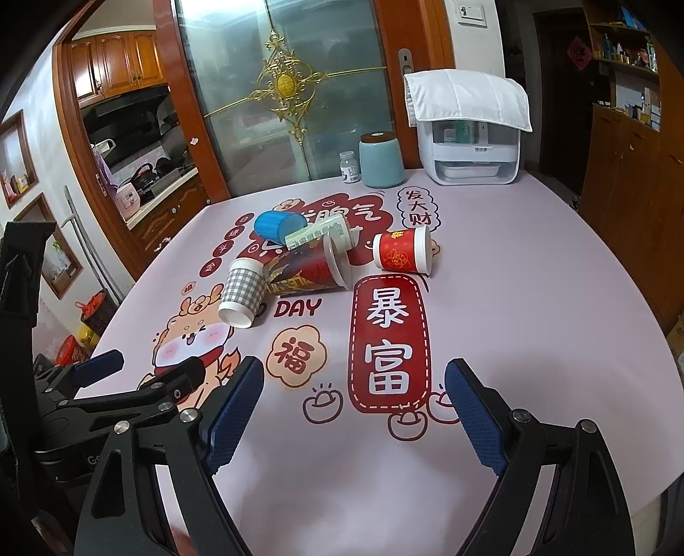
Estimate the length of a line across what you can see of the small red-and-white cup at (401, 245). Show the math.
True size ~ 5.8 cm
Edges: (400, 230), (403, 271)
Apparent size = sqrt((403 - 400)**2 + (271 - 230)**2) = 41 px
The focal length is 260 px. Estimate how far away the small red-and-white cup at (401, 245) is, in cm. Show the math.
Distance from the camera = focal length * true size / apparent size = 260 * 5.8 / 41 = 36.8 cm
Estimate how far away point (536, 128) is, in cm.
180.5
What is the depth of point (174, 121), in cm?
158.6
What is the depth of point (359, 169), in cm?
69.3
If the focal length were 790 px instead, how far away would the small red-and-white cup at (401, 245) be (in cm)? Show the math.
Distance from the camera = focal length * true size / apparent size = 790 * 5.8 / 41 = 111.8 cm
